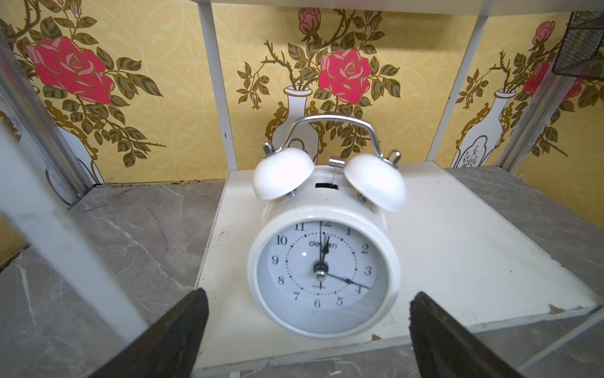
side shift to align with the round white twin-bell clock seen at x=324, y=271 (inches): 0.4 to the right
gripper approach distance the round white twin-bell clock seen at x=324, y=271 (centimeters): 2.3
